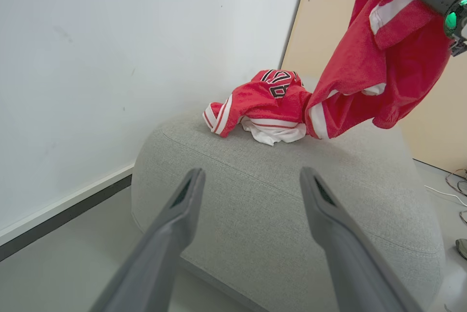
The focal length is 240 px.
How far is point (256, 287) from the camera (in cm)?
39.7
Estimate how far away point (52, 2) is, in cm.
37.4
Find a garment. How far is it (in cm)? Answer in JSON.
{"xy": [391, 55], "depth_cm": 31.1}
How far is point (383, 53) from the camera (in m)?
0.30
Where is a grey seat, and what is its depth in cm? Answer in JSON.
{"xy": [253, 253], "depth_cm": 37.2}
